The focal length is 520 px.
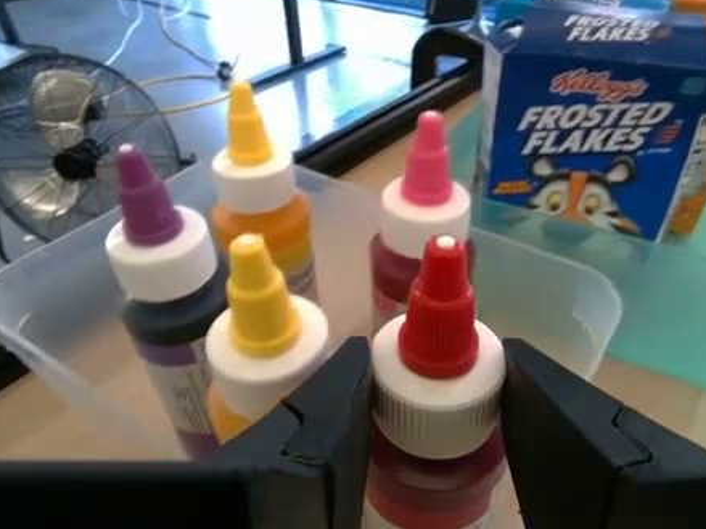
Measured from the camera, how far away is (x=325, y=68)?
2858mm

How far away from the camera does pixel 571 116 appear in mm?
193

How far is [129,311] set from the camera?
0.482 ft

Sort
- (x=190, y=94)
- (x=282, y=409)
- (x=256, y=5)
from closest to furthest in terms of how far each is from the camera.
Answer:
(x=282, y=409), (x=190, y=94), (x=256, y=5)

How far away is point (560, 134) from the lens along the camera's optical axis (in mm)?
197

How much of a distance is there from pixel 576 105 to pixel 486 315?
87 mm

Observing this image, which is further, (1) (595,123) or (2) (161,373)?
(1) (595,123)

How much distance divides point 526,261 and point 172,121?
8.024 ft

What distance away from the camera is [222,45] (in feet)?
10.198

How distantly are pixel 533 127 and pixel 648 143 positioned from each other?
44mm

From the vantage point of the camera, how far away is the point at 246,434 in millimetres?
66

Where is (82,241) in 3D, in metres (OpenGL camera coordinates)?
(-0.099, 0.008, -0.196)

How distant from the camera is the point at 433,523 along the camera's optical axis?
0.104 meters

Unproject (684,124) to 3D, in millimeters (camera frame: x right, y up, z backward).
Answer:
(122, 52, -184)

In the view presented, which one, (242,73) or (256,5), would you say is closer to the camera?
(242,73)

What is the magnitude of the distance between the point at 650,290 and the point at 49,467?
0.684ft

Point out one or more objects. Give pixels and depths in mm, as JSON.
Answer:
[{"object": "red-capped bottle", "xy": [431, 402], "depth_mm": 89}]

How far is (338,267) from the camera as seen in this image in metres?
0.241
